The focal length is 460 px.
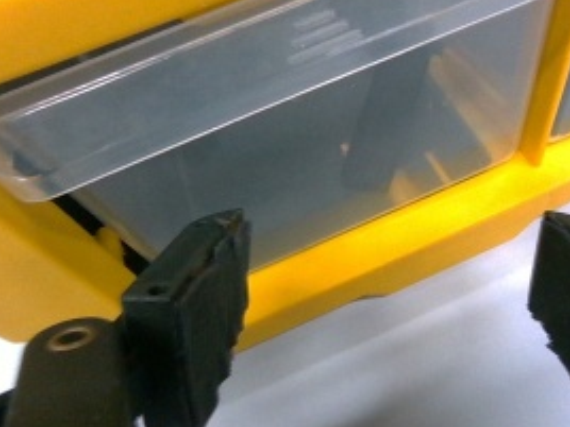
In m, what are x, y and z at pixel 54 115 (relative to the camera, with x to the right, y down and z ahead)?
(-0.034, -0.014, 0.074)

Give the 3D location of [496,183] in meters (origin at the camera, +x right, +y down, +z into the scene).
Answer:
(0.065, -0.009, 0.136)

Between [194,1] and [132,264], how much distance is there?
54 millimetres

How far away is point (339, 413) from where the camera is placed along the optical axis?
134mm

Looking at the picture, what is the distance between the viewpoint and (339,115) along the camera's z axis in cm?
9.9

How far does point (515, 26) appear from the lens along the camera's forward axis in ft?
0.311

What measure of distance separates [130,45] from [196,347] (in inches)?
1.81

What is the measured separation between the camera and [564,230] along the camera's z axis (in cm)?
8.4

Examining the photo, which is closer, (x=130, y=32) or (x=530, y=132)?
(x=130, y=32)

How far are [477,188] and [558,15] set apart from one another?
5.4cm

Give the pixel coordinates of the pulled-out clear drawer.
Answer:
[249, 90]

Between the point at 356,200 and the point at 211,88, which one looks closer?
the point at 211,88

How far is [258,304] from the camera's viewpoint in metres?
0.134

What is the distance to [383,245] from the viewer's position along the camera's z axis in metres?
0.134

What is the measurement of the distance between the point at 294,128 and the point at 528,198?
8.1 cm

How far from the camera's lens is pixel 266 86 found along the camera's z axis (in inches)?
3.09

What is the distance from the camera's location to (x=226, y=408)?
0.144 metres

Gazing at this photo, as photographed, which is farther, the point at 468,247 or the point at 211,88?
the point at 468,247
